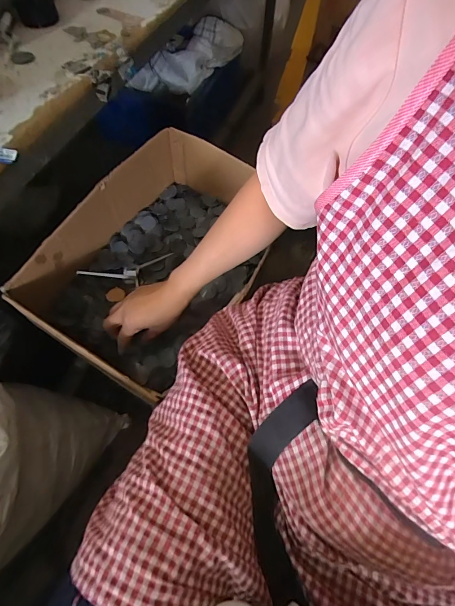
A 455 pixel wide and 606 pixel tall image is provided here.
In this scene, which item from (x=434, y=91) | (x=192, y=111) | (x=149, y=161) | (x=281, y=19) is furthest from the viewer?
(x=281, y=19)

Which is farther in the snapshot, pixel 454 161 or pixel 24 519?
pixel 24 519

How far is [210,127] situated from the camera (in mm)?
1388

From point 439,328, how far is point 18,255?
100.7 cm

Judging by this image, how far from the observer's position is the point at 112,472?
78.0cm

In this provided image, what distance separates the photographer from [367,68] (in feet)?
0.602

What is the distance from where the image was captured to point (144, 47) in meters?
0.599

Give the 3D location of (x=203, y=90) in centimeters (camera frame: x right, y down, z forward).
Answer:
(-8.8, -78.6, 125.0)

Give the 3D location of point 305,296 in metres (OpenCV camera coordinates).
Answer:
(0.078, -0.008, 0.350)

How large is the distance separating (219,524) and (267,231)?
317 mm

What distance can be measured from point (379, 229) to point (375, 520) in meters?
0.239

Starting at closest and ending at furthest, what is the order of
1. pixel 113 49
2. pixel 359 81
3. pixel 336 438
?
1. pixel 359 81
2. pixel 336 438
3. pixel 113 49

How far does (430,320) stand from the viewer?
6.76 inches

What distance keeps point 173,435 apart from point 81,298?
15.01 inches

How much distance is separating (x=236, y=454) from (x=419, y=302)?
0.823ft

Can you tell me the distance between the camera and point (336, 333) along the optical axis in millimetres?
230

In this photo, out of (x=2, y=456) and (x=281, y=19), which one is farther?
(x=281, y=19)

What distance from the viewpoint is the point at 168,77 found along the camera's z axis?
46.56 inches

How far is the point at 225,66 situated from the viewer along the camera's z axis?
1.256 meters

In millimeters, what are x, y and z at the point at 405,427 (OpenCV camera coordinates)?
(100, 69, 202)

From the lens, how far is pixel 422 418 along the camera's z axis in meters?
0.191

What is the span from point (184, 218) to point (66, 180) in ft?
2.308

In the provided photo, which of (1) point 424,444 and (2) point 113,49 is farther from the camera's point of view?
(2) point 113,49
